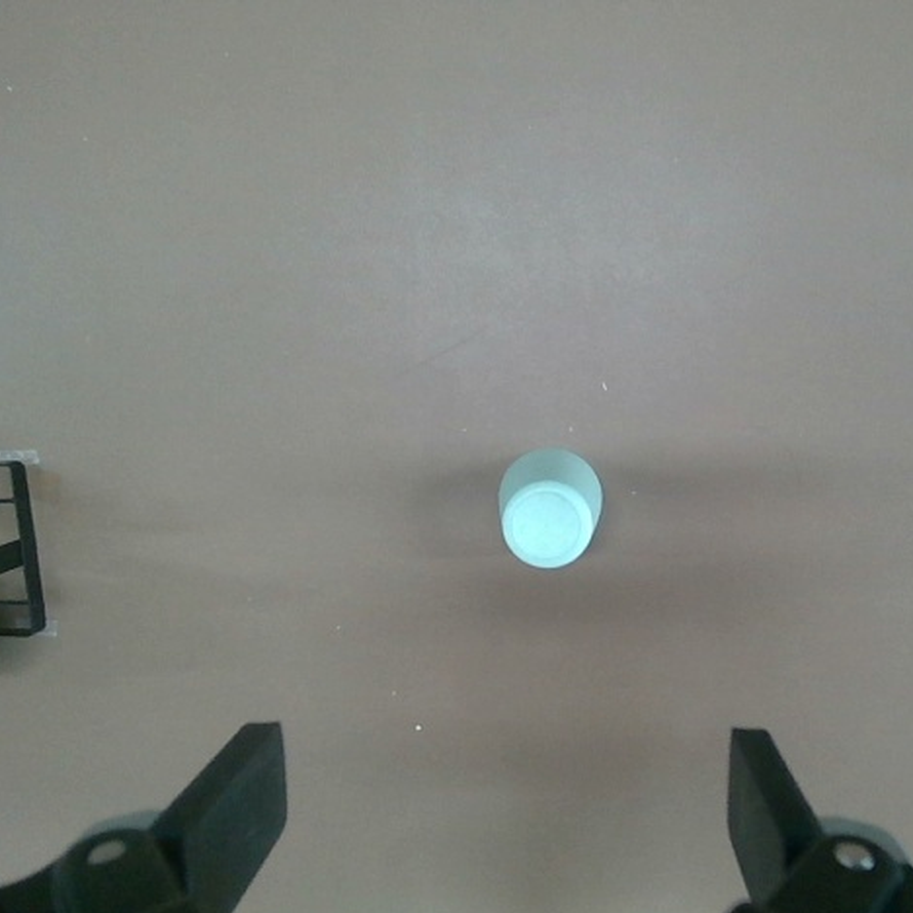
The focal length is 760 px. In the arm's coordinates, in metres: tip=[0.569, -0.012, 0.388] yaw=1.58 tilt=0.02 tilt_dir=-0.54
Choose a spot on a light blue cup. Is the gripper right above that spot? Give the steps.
Light blue cup: at (549, 488)
Going straight down, the gripper lands at: (548, 501)
Gap right in the image ≈ 0.001 m
Gap up in the image ≈ 0.007 m
Image right, in the arm's axes = (cos(yaw), sin(yaw)) = (cos(1.58), sin(1.58)) = (-0.009, 1.000)
Image up, in the arm's axes = (-sin(yaw), cos(yaw)) = (-1.000, -0.009)
Move = gap right × image right + gap up × image up = 0.001 × (-0.009, 1.000) + 0.007 × (-1.000, -0.009) = (-0.007, 0.001) m
New position = tip + move = (0.569, -0.012) + (-0.007, 0.001) = (0.562, -0.011) m
Distance to move = √((-0.007)² + 0.001²) = 0.007 m
Lined up (within 0.02 m)? 0.007 < 0.02, so yes
